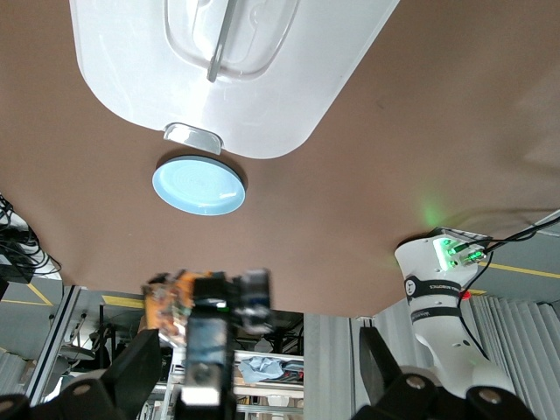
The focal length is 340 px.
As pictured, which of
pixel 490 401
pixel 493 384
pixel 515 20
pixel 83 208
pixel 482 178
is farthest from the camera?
pixel 83 208

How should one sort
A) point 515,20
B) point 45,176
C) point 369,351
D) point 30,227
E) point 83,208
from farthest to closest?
point 30,227
point 83,208
point 45,176
point 515,20
point 369,351

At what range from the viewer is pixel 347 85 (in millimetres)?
500

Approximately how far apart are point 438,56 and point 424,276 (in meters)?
0.51

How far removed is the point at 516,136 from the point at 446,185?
0.15m

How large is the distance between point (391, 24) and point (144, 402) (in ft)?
1.53

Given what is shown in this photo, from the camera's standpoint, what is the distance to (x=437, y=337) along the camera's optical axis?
701mm

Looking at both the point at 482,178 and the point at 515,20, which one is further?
the point at 482,178

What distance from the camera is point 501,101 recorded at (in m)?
0.51

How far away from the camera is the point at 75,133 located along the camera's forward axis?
1.969 ft

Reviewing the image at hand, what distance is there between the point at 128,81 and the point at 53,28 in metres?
0.22

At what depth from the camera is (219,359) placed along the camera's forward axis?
314 millimetres

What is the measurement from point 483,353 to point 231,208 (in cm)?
60.5

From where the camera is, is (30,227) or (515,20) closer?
(515,20)

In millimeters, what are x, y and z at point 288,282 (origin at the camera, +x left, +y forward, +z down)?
(-22, 1153, 241)

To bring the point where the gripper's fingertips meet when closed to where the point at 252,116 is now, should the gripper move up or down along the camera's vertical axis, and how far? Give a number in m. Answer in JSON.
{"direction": "up", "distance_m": 0.160}

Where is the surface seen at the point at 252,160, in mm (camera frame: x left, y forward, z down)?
(56, 648, -97)

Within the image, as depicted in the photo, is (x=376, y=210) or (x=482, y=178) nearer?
(x=482, y=178)

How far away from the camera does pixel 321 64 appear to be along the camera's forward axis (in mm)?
309

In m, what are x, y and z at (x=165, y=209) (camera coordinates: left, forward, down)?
(0.276, 0.802, -0.004)

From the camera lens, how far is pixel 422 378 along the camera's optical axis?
105 millimetres

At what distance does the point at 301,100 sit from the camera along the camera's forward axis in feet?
1.12

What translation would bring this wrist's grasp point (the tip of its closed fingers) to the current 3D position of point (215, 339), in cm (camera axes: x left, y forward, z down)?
(5.2, 15.7, 6.3)

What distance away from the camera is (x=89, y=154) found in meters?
0.65

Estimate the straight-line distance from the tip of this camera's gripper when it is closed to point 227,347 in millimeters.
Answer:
178

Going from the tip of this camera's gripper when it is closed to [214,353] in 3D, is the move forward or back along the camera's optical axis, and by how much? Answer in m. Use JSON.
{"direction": "forward", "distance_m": 0.152}

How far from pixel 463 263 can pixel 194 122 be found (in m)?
0.72
